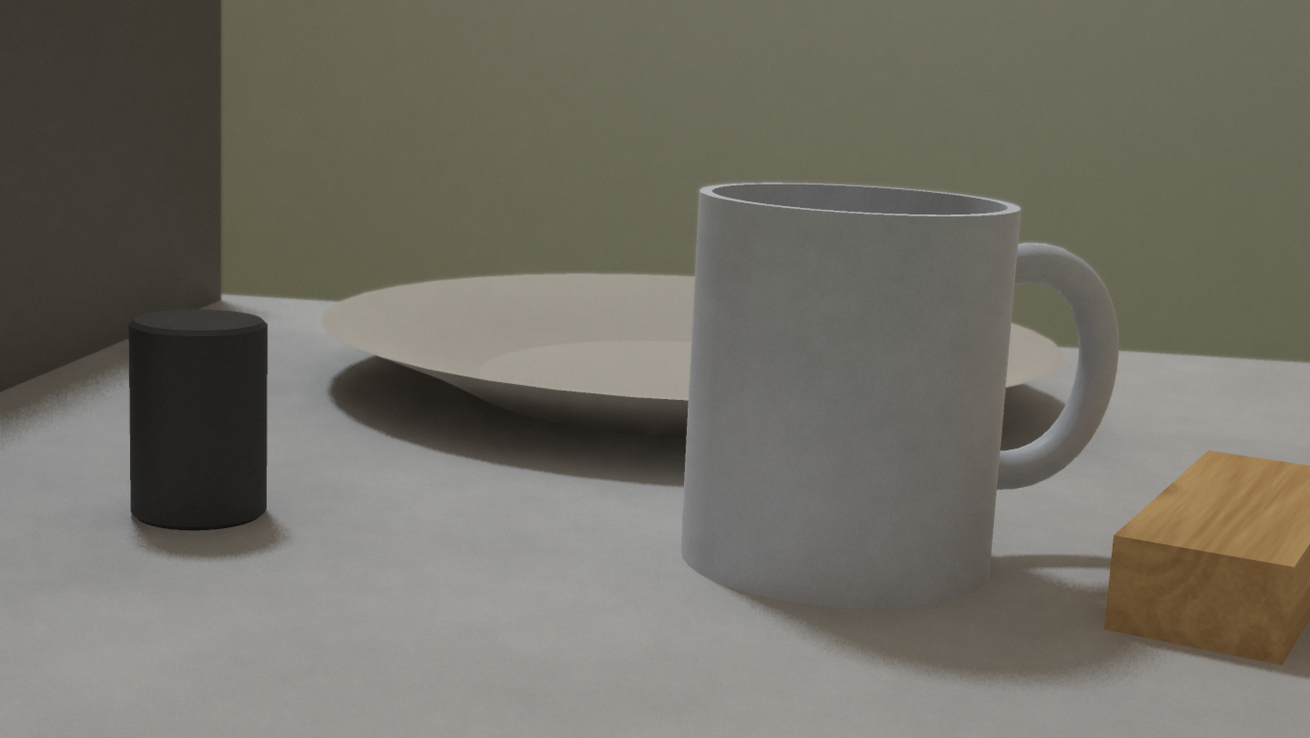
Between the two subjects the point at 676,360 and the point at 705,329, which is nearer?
the point at 705,329

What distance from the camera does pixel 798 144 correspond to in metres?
3.16

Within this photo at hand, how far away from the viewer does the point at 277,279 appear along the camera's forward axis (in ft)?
11.59

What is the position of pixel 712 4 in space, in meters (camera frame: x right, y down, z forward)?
(0.104, -0.661, 3.169)

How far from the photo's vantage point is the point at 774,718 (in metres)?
0.33

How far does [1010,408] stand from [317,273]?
2995mm

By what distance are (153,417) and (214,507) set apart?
0.03 metres

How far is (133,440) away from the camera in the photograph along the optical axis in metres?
0.43

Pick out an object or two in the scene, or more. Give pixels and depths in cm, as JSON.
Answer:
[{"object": "cylinder", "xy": [197, 419], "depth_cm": 42.5}, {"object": "block", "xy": [1218, 560], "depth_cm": 37.6}]

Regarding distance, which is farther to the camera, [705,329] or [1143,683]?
[705,329]

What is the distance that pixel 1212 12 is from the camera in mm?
2915

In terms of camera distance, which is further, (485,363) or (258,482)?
(485,363)

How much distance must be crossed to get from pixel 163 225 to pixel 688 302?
21.7 cm

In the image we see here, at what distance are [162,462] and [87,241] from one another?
9.21 inches

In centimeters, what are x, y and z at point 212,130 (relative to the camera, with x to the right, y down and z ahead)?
(-19.1, -10.3, 75.5)

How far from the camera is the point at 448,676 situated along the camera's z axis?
13.52 inches

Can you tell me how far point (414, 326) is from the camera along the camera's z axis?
0.65 meters

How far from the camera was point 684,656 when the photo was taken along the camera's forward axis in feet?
1.18
